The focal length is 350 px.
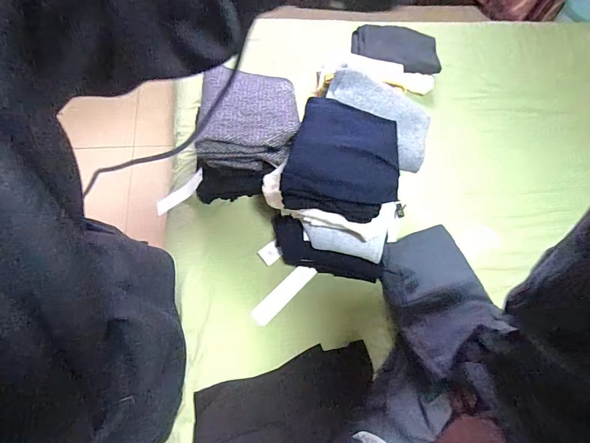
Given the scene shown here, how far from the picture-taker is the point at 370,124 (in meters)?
0.766

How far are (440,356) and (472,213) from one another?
0.444 m

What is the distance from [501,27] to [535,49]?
0.144 m

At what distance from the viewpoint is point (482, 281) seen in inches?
36.65

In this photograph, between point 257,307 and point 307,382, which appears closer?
point 307,382

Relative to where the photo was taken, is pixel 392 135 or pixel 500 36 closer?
pixel 392 135

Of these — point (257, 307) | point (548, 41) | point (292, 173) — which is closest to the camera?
point (292, 173)

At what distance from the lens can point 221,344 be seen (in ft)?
2.745

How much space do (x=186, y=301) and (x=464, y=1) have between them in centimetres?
197.2

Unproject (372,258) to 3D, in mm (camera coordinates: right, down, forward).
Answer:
(180, 86, 819)

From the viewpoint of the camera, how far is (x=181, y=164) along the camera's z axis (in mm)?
1014

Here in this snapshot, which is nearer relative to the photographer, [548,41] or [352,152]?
[352,152]

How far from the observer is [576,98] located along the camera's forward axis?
1143 mm

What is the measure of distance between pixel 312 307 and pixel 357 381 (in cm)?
20.0

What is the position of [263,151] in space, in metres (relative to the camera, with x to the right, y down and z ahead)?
(-0.073, -0.162, 0.816)

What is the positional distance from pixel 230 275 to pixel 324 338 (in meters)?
0.281

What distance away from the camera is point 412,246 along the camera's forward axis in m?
0.919

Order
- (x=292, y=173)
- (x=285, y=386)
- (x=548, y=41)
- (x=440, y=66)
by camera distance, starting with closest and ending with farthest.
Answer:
(x=292, y=173) < (x=285, y=386) < (x=440, y=66) < (x=548, y=41)

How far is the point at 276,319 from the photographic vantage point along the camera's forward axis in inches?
34.42

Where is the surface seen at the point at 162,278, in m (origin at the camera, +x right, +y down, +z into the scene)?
(-0.200, 0.086, 0.531)

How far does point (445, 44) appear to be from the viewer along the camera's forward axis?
1231mm

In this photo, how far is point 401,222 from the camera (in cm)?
102.3

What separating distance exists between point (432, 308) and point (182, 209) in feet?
2.227
